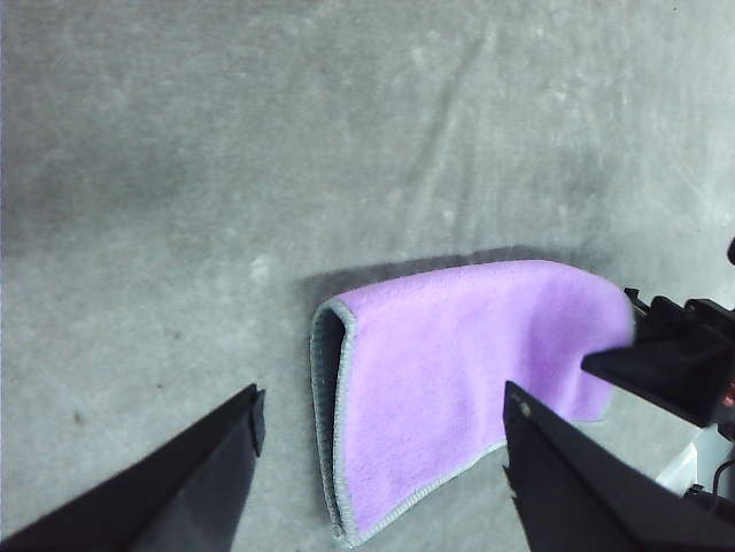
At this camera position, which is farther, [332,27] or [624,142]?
[624,142]

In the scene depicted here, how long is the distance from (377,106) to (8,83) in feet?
0.511

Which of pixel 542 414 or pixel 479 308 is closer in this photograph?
pixel 542 414

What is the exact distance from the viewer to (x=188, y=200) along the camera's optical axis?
0.206 metres

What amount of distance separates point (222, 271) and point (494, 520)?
26.3cm

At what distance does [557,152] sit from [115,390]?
321mm

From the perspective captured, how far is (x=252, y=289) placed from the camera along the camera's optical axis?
22.6cm

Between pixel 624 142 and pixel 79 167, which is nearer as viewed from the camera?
pixel 79 167

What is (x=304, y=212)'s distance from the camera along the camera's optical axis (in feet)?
0.791

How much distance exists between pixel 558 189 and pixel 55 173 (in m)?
0.318

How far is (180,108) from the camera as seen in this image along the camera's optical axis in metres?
0.201

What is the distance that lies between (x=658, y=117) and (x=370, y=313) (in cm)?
40.5

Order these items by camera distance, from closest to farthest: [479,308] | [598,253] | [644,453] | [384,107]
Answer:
[384,107] < [479,308] < [598,253] < [644,453]

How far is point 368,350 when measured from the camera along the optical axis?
0.785ft

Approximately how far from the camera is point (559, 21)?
0.371 meters

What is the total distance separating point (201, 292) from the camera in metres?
0.211

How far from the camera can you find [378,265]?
0.272 m

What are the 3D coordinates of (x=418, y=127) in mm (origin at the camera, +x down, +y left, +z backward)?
(-81, -20, -286)

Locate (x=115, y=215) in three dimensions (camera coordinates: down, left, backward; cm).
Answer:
(-2.1, 9.6, -18.8)

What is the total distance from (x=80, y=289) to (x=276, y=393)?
92 mm

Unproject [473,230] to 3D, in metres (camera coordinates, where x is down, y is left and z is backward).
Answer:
(-0.028, -0.057, -0.322)

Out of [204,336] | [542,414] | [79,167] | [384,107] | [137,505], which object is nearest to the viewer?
[137,505]

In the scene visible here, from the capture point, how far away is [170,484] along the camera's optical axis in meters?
0.081
